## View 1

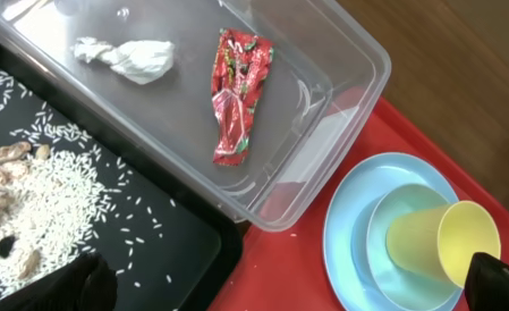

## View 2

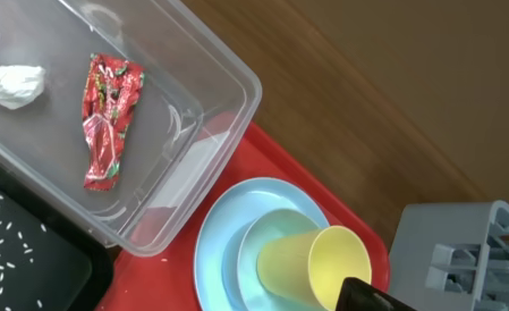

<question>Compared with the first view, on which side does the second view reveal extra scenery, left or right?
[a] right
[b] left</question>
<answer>a</answer>
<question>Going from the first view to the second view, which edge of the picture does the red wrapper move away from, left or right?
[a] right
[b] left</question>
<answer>a</answer>
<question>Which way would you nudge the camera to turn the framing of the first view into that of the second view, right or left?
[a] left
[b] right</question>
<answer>b</answer>
